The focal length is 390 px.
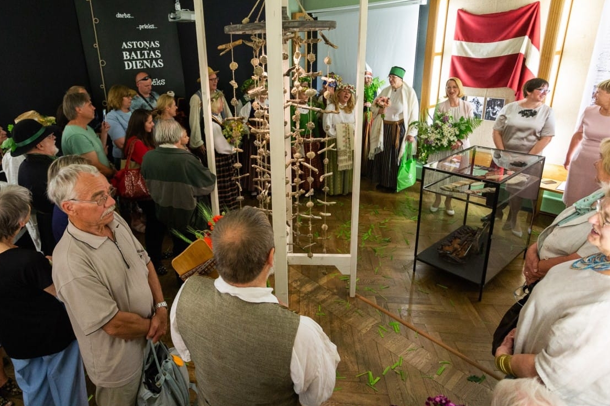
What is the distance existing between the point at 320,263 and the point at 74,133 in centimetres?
233

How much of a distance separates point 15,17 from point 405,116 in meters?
4.84

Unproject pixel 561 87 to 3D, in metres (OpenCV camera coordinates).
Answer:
(3.18, -1.44, 4.82)

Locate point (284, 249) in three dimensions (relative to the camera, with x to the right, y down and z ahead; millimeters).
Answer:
(-139, 314, 2693)

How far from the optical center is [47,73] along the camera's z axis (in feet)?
15.6

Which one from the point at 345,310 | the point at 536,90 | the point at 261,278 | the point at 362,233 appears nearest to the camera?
the point at 261,278

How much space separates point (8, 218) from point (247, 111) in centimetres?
392

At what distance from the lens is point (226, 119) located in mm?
2876

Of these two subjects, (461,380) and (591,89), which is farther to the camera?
(591,89)

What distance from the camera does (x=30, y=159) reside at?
8.97 ft

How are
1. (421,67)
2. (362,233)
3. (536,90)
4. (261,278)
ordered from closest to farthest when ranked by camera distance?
(261,278)
(536,90)
(362,233)
(421,67)

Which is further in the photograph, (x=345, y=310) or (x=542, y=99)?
(x=542, y=99)

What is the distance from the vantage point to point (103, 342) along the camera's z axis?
1.71m

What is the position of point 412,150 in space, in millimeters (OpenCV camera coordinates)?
(1596, -772, 5793)

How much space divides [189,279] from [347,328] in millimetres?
1990

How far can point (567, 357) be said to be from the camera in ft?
3.95

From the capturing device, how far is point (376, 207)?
18.0 ft

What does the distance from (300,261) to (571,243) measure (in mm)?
2038

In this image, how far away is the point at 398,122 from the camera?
18.5 ft

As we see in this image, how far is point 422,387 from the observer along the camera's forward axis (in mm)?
2508

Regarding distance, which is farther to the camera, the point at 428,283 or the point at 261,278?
the point at 428,283

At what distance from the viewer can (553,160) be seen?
16.9 ft

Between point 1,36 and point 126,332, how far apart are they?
434 centimetres
